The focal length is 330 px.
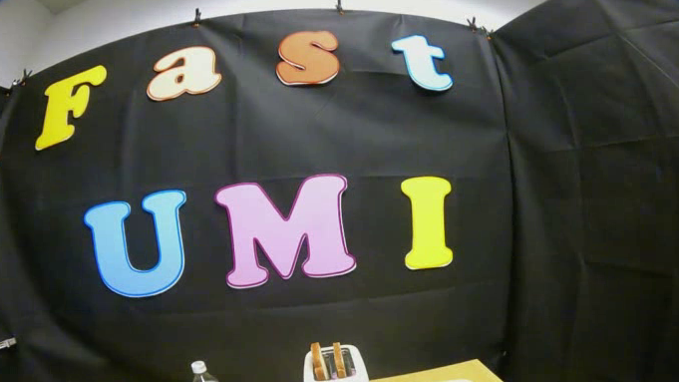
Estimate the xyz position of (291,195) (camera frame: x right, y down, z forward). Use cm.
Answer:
(-12.5, 1.2, 85.8)

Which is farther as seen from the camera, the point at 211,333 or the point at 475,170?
the point at 475,170

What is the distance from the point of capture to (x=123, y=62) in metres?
0.86

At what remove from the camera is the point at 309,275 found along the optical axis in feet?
2.70

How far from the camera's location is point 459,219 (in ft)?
3.11

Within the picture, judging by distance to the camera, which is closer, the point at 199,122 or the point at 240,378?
the point at 240,378

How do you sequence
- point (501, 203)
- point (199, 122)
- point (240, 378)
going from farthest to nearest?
1. point (501, 203)
2. point (199, 122)
3. point (240, 378)

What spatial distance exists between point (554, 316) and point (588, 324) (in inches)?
5.16

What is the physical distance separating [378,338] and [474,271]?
384 millimetres

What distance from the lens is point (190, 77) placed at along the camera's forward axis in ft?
2.92

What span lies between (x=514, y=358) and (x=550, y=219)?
1.884 feet

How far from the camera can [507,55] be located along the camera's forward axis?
1.06 m

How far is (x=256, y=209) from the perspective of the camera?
0.83m

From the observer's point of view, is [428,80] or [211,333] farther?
[428,80]

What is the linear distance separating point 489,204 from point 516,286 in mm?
338

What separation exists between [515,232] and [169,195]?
1074 mm

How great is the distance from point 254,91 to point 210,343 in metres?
0.82

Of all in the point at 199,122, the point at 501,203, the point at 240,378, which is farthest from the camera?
the point at 501,203

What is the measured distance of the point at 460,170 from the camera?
38.69 inches

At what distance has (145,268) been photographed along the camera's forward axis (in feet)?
2.44

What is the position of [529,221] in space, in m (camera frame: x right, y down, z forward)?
(0.623, 0.082, 0.944)

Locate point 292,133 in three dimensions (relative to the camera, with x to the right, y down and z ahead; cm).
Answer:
(-12.8, -18.9, 89.8)

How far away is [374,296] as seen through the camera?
2.781 ft
